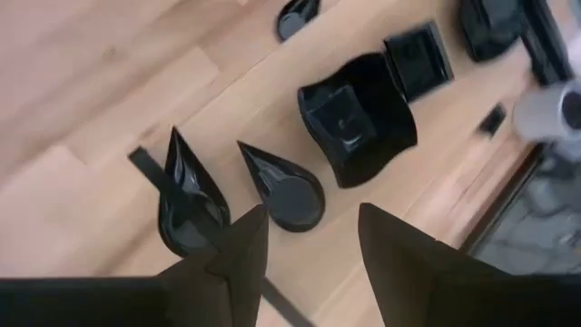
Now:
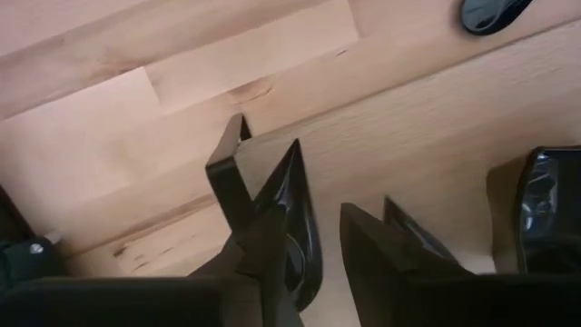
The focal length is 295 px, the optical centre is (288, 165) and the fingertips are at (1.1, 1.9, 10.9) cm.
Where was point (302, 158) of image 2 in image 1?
[182, 138]
